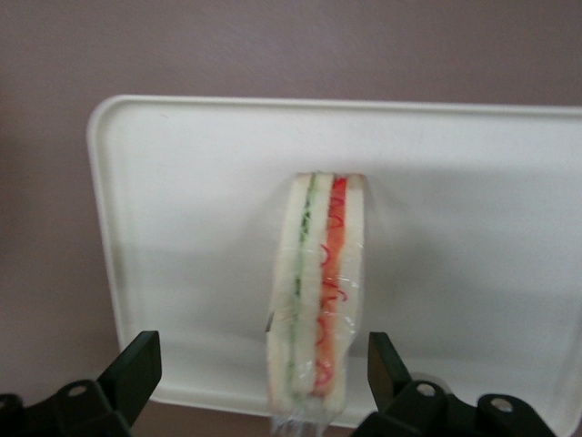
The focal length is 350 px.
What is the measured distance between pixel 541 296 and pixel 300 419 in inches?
7.61

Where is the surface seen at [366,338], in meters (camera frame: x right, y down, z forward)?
(0.058, 0.092, 0.284)

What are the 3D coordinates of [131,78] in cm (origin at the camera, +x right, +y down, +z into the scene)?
(-11.4, -10.1, 24.6)

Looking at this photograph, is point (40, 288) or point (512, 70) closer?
point (512, 70)

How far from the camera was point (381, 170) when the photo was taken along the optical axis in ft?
0.785

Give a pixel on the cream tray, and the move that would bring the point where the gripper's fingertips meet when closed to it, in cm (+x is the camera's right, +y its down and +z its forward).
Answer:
(182,228), offset (-7.4, -4.9, 11.1)

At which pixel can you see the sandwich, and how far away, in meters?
(316,290), 0.172 meters

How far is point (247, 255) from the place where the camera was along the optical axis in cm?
27.4

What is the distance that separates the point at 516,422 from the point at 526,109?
193 millimetres

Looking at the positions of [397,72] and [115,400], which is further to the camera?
[397,72]

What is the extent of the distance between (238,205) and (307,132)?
73 mm

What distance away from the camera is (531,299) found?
0.253m

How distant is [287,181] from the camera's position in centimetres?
25.1

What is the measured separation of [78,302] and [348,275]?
0.876 ft

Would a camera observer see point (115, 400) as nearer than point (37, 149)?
Yes

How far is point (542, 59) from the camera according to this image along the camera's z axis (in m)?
0.206

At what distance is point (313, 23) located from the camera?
0.713 feet

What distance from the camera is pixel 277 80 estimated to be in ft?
0.759

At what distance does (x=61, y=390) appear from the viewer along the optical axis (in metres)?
0.102
